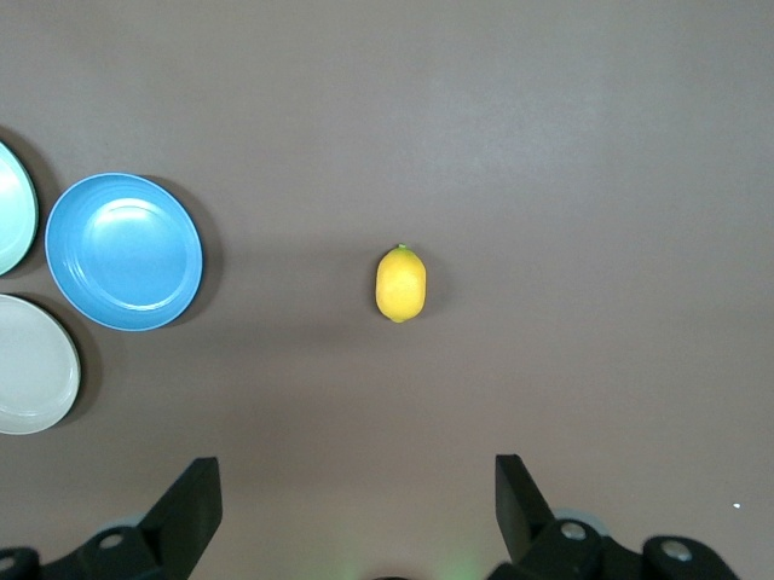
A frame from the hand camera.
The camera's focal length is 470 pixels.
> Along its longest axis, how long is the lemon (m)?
Approximately 0.093 m
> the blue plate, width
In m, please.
Approximately 0.201 m
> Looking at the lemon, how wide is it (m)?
Approximately 0.059 m
